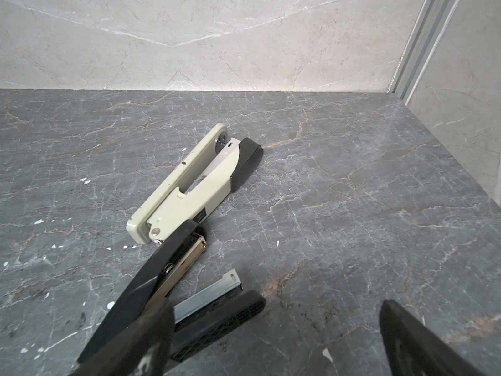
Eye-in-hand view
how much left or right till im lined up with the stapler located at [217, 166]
left 6 cm
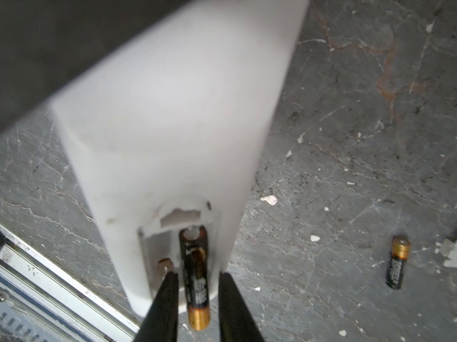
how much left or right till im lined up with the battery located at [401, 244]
right 16 cm
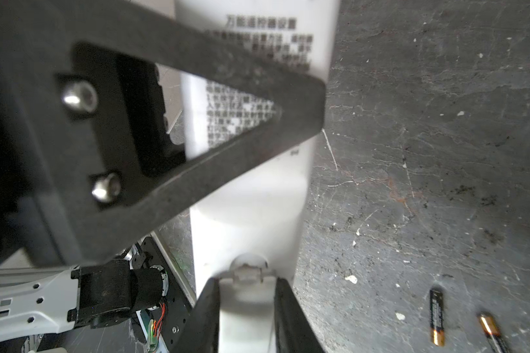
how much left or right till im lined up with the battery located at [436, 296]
right 19 cm
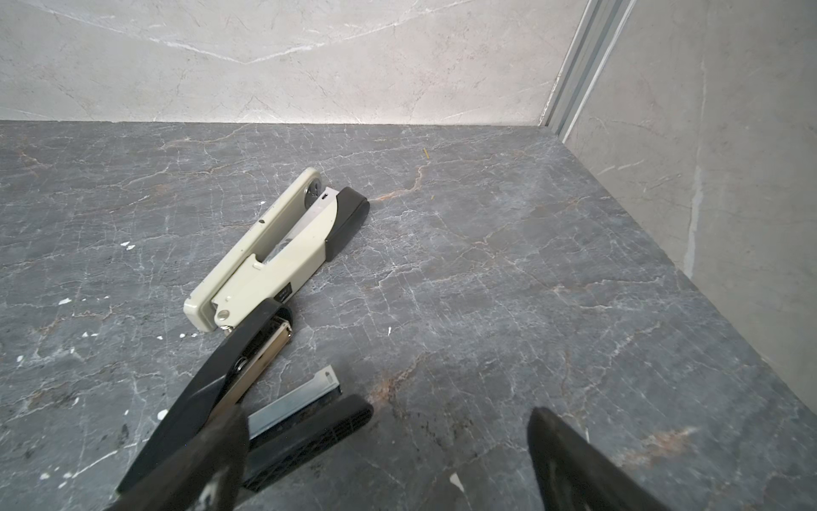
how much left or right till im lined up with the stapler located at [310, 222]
left 6 cm
